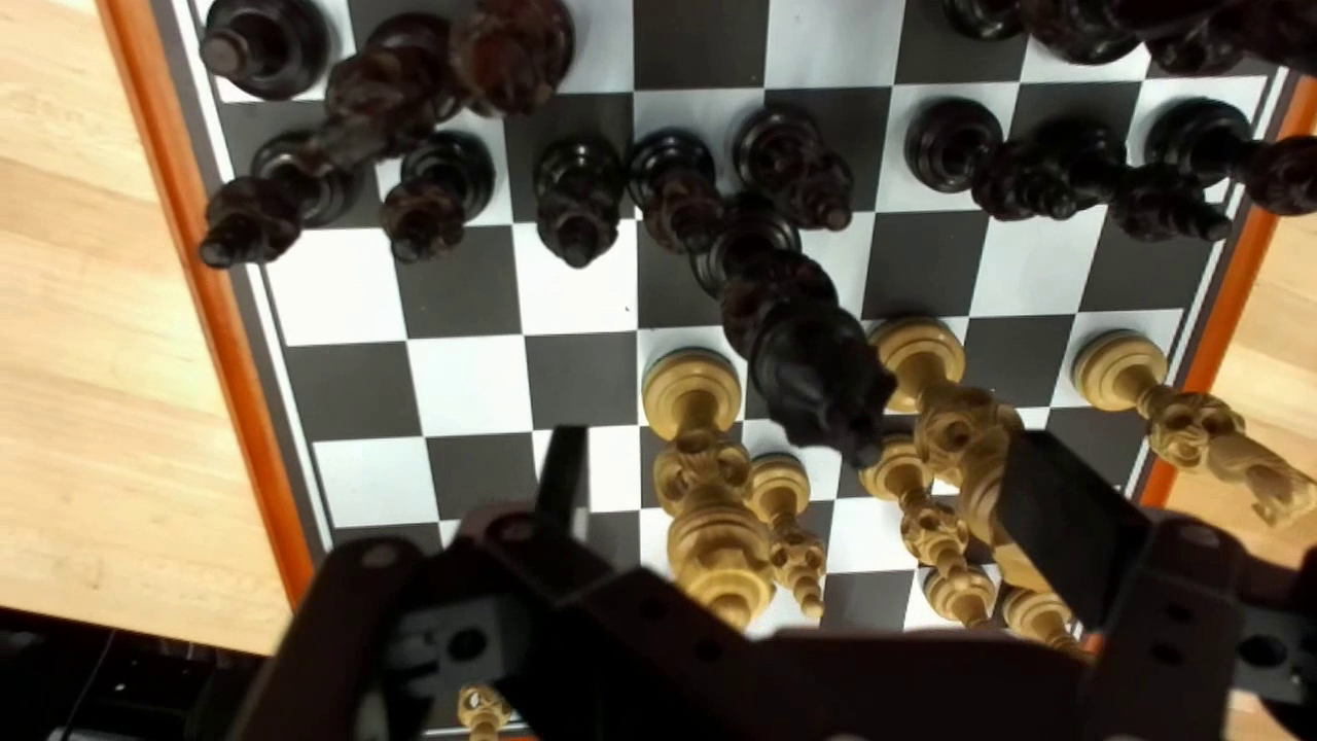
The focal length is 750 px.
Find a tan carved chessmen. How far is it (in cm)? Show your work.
Position in the image: (1200, 440)
Edge pixels: (1171, 464), (1222, 400)
Apparent span = sqrt((1222 - 1171)^2 + (464 - 400)^2) = 82 px
Physical span ≈ 2.4 cm
Depth = focal length * physical span / apparent span = 750 * 2.4 / 82 = 22.0 cm
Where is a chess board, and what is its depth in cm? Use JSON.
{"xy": [432, 358], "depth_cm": 26.1}
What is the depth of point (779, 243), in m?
0.22
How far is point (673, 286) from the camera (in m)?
0.26
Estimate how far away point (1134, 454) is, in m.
0.30
